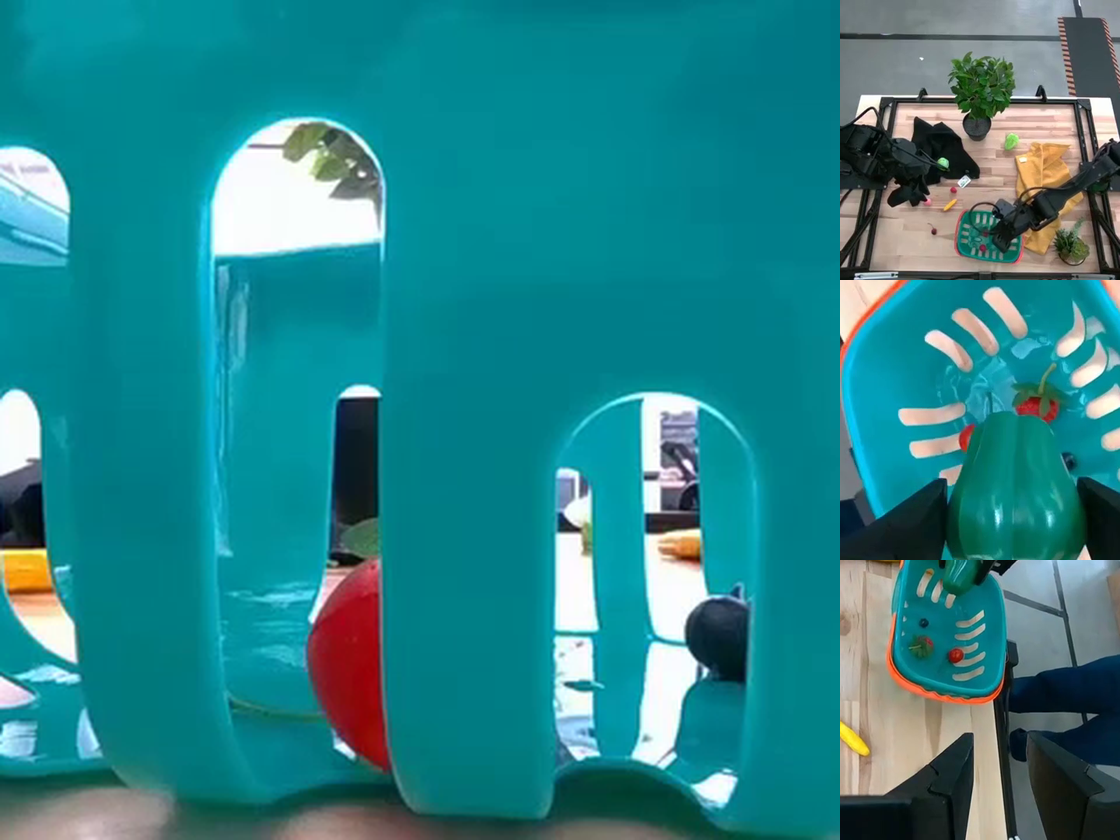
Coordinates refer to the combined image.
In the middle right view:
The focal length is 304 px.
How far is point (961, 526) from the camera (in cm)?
8.8
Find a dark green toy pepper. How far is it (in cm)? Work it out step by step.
Pixel: (1014, 495)
Edges: (948, 529), (1068, 474)
Span in pixels = sqrt((1068 - 948)^2 + (529 - 474)^2) = 132 px
Real span: about 4.1 cm
Depth = focal length * real span / span in pixels = 304 * 4.1 / 132 = 9.4 cm
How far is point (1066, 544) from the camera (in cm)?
8.7
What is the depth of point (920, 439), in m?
0.236
